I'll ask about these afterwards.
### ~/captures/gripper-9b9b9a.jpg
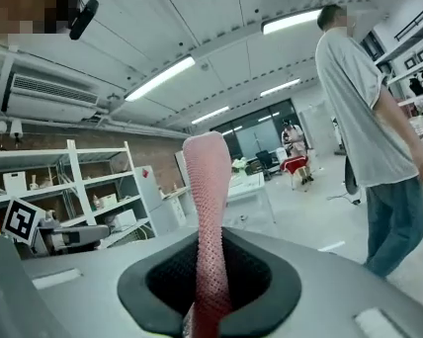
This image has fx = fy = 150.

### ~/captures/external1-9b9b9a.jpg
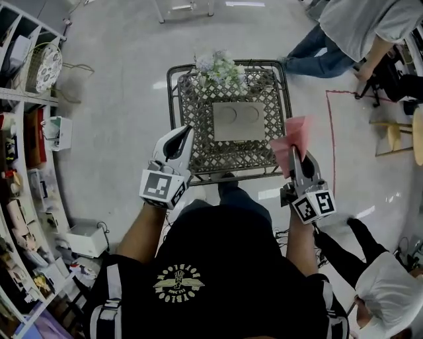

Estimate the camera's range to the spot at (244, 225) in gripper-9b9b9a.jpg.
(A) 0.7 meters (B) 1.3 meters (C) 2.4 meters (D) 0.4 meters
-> (C) 2.4 meters
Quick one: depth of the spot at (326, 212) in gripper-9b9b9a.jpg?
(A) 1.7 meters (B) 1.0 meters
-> (A) 1.7 meters
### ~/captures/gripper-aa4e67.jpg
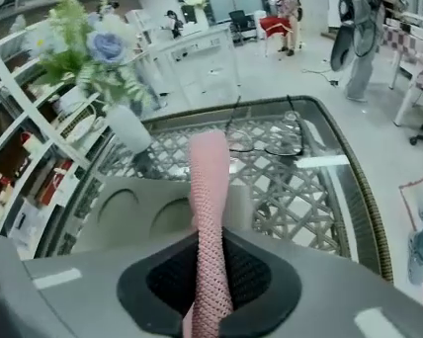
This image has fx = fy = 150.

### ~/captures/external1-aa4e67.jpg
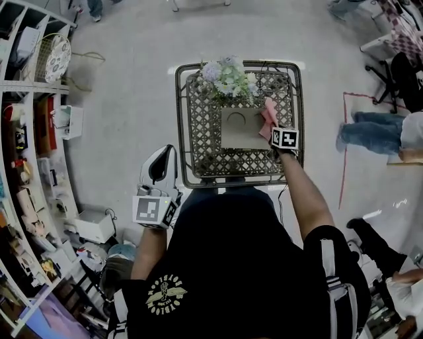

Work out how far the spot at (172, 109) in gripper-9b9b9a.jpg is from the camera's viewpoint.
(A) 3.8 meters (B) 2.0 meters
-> (A) 3.8 meters
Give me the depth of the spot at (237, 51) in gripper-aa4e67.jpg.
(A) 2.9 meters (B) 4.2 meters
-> (A) 2.9 meters
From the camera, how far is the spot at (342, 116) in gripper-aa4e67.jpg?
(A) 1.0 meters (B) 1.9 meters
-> (A) 1.0 meters
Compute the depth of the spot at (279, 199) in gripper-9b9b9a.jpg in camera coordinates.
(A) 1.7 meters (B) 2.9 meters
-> (B) 2.9 meters
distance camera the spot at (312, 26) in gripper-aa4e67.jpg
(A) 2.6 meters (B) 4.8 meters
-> (A) 2.6 meters
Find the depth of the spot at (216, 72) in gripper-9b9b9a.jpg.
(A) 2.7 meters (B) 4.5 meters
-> (A) 2.7 meters
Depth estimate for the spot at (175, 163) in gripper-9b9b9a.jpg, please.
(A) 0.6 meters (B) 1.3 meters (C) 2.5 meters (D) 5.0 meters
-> (D) 5.0 meters
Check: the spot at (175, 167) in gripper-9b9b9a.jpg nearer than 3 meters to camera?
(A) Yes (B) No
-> (B) No
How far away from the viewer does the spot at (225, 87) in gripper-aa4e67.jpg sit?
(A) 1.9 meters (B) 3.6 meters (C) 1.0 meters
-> (A) 1.9 meters
